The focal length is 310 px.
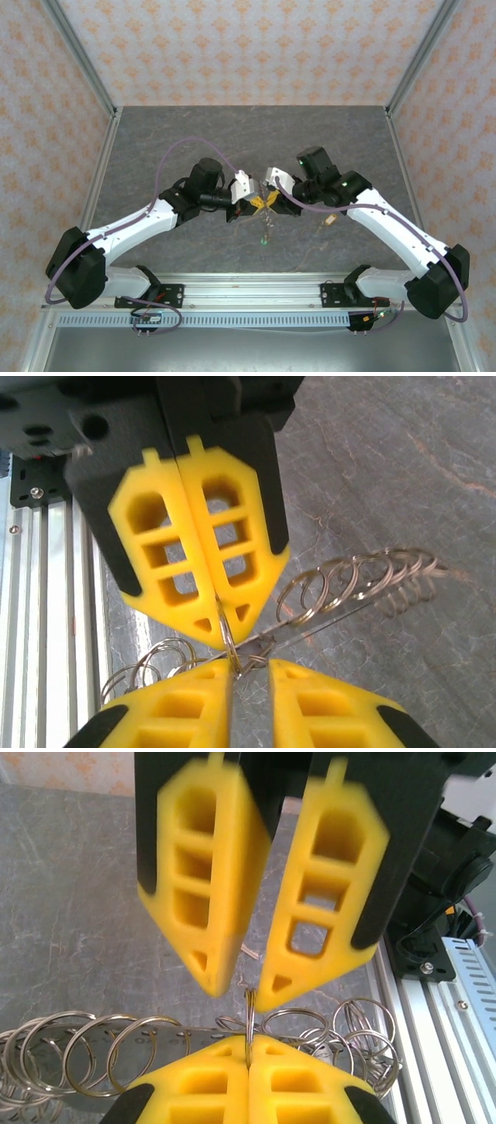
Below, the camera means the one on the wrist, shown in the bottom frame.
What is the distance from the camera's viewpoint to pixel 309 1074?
71 mm

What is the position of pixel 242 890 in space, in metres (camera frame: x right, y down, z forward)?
(-0.001, -0.014, 0.088)

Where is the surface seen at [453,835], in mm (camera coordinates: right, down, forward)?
(197, -97, 283)

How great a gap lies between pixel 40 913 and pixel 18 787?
14.61 inches

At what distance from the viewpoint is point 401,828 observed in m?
0.061

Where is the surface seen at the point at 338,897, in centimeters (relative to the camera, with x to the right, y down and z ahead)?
(2.4, -1.0, 7.7)

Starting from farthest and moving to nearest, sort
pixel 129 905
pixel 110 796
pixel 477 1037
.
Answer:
1. pixel 110 796
2. pixel 129 905
3. pixel 477 1037

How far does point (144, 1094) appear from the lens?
0.200 ft

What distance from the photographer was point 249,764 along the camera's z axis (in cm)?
7.1

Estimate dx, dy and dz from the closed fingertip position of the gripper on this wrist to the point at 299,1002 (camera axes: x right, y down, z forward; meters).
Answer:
(0.057, 0.032, 0.228)

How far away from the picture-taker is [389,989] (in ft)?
1.114

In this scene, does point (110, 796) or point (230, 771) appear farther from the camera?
point (110, 796)

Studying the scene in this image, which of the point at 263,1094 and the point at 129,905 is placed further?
the point at 129,905

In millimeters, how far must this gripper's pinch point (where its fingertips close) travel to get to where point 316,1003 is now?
243

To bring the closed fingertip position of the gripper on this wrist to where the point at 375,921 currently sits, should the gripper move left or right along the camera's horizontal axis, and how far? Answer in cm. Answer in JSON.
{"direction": "right", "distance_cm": 2.8}

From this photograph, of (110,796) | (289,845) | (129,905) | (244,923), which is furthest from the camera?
(110,796)

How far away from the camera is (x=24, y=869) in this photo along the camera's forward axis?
1.408 feet

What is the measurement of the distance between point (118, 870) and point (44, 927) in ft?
0.421

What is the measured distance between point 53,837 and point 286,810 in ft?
1.349

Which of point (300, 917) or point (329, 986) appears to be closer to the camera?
point (300, 917)

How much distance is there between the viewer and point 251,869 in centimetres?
9.4

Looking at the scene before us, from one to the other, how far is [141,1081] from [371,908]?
0.208ft

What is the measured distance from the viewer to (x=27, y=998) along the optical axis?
0.304 m

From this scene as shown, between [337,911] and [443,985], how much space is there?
0.347m

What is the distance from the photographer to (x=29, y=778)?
2.095 feet

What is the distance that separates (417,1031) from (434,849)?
18.4 cm

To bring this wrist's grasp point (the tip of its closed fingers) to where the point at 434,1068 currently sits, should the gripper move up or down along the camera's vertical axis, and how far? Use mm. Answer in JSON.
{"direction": "down", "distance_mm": 89}
